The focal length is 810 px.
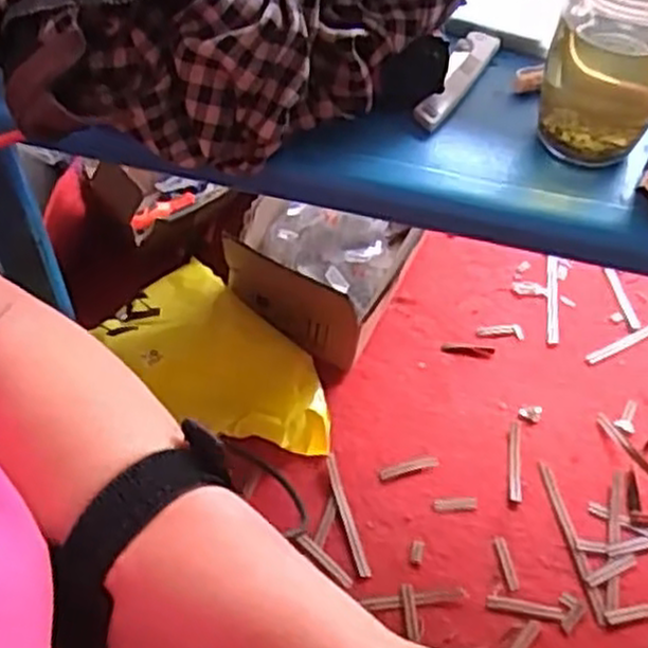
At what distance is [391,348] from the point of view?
102.7 centimetres

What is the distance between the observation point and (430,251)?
43.58 inches

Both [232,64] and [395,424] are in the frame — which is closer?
[232,64]

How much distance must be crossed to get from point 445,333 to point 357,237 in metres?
0.162

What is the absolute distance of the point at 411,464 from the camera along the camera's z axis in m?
0.943

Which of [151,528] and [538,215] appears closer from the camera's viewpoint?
[151,528]

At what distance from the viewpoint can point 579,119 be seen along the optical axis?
560 millimetres

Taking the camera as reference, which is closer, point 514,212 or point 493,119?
point 514,212

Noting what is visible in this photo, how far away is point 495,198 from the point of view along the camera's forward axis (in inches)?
21.20

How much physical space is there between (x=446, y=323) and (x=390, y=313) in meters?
0.071

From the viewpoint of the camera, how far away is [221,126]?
47.9 cm

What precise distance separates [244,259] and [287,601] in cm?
66.3

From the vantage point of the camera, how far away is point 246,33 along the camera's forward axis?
433mm

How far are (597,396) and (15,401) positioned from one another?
852 mm

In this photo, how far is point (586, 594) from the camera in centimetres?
89.3

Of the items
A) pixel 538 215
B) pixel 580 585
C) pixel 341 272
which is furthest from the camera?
pixel 341 272

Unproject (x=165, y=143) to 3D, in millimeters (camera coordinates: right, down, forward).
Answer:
(-99, -113, 484)

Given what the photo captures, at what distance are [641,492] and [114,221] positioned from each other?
2.233 feet

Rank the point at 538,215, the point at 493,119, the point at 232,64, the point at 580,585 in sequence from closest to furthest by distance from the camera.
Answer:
1. the point at 232,64
2. the point at 538,215
3. the point at 493,119
4. the point at 580,585

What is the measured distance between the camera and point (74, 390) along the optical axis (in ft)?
0.960

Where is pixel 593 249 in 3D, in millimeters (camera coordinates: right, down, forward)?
(172, -51, 540)

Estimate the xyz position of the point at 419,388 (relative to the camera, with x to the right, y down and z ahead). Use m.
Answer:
(0.111, 0.071, 1.002)

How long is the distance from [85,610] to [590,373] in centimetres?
84.7
